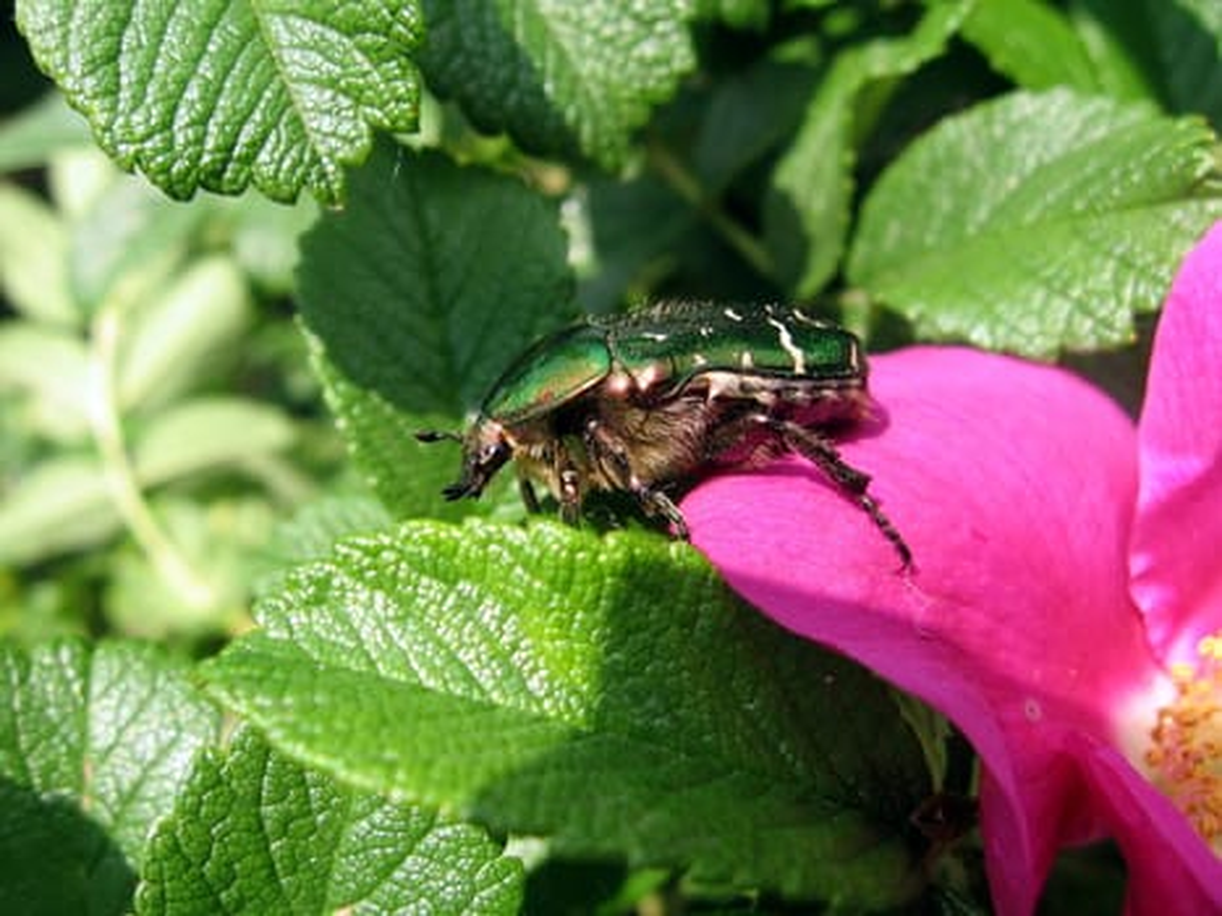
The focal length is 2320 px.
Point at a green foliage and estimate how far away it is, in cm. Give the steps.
Position in the image: (587, 705)
Opposite edges: (262, 616), (917, 799)
Apparent span = √((917 - 262)² + (799 - 616)²) = 680 px
Physical span ≈ 2.5 cm
Depth = focal length · physical span / apparent span = 2320 · 2.5 / 680 = 8.5 cm
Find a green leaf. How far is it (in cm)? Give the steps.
Position in the image: (425, 307)
Opposite edges: (375, 490), (467, 168)
Apparent span = √((467 - 375)² + (490 - 168)²) = 335 px
Physical span ≈ 1.5 cm
Depth = focal length · physical span / apparent span = 2320 · 1.5 / 335 = 10.4 cm
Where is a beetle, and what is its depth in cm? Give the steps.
Position in the image: (673, 406)
Opposite edges: (422, 433), (862, 391)
Apparent span = √((862 - 422)² + (433 - 391)²) = 442 px
Physical span ≈ 1.8 cm
Depth = focal length · physical span / apparent span = 2320 · 1.8 / 442 = 9.4 cm
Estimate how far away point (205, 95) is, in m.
0.090
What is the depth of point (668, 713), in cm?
8.4
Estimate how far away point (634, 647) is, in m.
0.085
